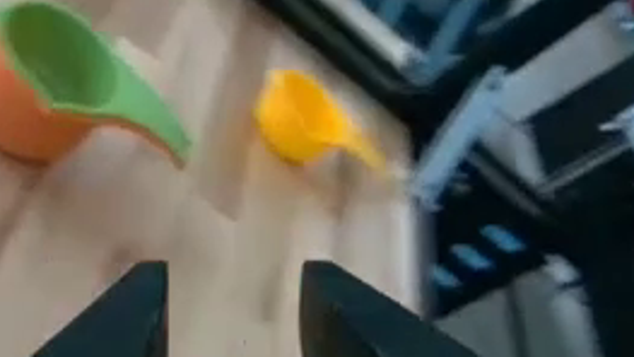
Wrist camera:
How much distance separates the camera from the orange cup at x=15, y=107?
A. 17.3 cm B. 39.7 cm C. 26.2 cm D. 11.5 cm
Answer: B. 39.7 cm
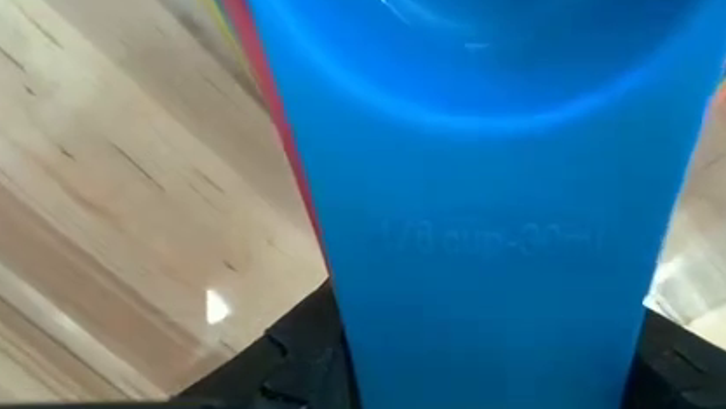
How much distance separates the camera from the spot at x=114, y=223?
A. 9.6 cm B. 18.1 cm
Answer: B. 18.1 cm
